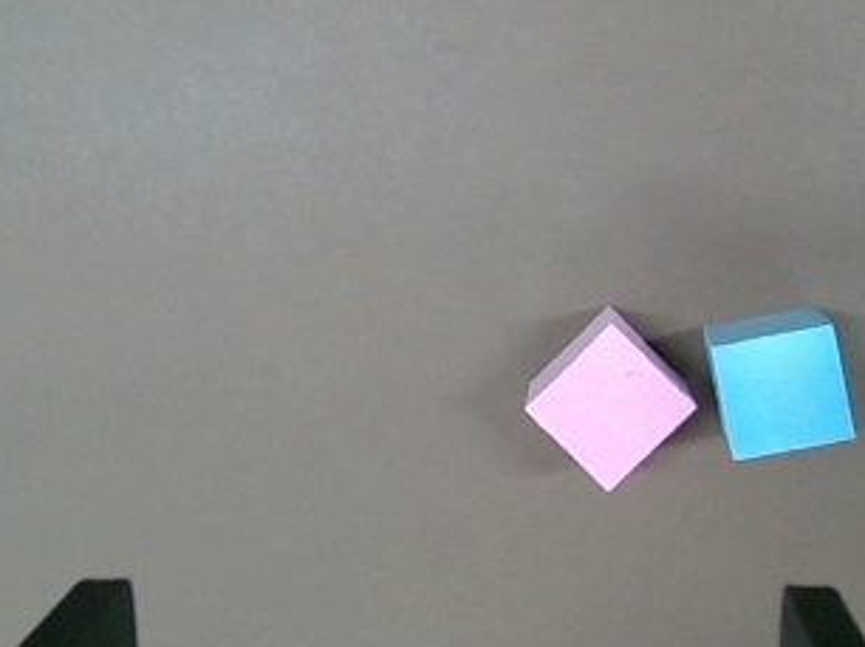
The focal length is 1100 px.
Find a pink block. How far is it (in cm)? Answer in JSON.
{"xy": [609, 399], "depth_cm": 54.6}
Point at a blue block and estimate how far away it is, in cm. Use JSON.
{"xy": [778, 363], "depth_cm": 54.1}
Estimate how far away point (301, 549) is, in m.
0.623
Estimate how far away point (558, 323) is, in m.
0.604
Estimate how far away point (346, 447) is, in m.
0.616
